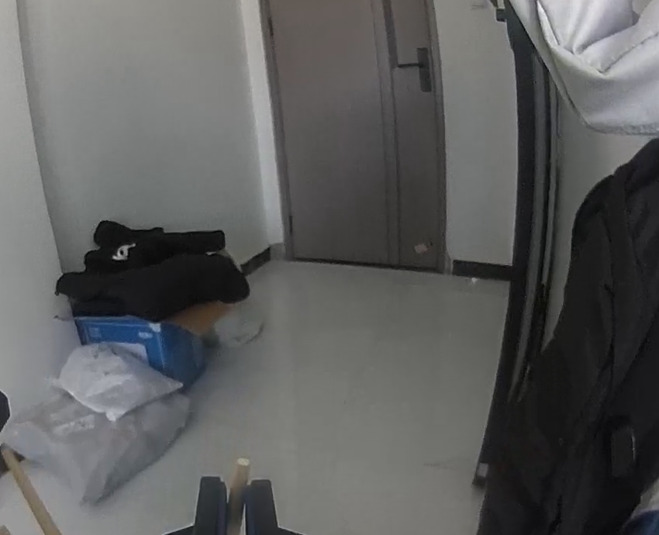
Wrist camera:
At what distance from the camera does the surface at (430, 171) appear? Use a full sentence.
The surface at (430, 171) appears at a camera distance of 2.27 m.
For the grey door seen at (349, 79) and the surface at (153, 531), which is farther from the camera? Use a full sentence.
Seen from the camera, of the grey door seen at (349, 79) and the surface at (153, 531) the further one is the grey door seen at (349, 79).
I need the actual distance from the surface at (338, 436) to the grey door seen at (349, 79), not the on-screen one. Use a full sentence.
The 3D distance between the surface at (338, 436) and the grey door seen at (349, 79) comes to 1.73 m.
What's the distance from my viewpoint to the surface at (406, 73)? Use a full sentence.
From the lens, the surface at (406, 73) is about 2.15 m away.
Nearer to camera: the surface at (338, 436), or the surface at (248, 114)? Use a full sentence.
In this photo, of the surface at (338, 436) and the surface at (248, 114), the one closer to the camera is the surface at (338, 436).
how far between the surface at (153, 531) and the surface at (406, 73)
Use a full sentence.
The straight-line distance between the surface at (153, 531) and the surface at (406, 73) is 2.11 m.
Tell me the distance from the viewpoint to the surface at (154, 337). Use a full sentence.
Looking through the camera, the surface at (154, 337) is about 1.20 m away.
